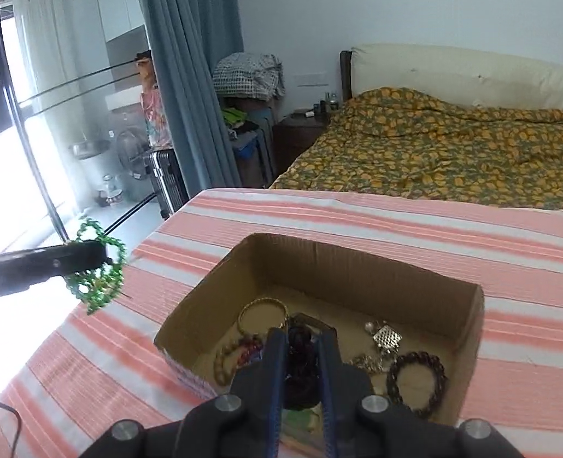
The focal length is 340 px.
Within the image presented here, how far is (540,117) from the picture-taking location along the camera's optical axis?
5.020 ft

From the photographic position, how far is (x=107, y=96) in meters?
2.499

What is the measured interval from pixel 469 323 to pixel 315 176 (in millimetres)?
1231

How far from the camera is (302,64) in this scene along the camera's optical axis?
7.688 ft

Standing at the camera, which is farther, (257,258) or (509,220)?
(509,220)

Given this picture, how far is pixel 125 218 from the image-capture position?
6.388ft

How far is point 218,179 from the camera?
2.030m

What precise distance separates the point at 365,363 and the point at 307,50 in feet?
7.977

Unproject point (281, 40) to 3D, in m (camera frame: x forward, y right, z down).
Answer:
(2.303, -0.015, -1.454)

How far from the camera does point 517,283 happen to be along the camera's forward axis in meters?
0.394

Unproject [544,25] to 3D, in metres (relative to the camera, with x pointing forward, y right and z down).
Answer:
(1.371, 1.680, -1.382)

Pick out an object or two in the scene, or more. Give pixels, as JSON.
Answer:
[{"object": "dark beaded string", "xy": [301, 366]}]

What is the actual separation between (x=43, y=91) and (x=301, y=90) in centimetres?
229.8

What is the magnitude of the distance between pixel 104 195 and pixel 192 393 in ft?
9.866

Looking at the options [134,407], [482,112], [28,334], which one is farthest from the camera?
[482,112]

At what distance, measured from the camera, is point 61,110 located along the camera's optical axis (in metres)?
2.444

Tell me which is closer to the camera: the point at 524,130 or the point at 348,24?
the point at 524,130

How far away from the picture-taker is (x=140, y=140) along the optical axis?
230.7cm
